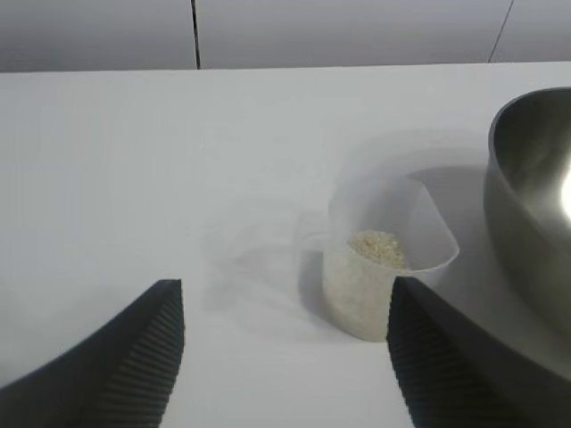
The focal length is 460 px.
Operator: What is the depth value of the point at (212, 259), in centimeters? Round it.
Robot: Somewhere near 31cm.
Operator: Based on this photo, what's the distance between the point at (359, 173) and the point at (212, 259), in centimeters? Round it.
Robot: Around 14cm.
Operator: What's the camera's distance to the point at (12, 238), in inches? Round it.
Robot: The depth is 12in.
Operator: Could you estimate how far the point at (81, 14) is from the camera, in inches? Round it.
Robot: Close to 20in.
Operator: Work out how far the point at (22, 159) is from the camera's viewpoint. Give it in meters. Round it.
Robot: 0.37m.
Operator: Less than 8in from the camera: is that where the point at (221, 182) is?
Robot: no
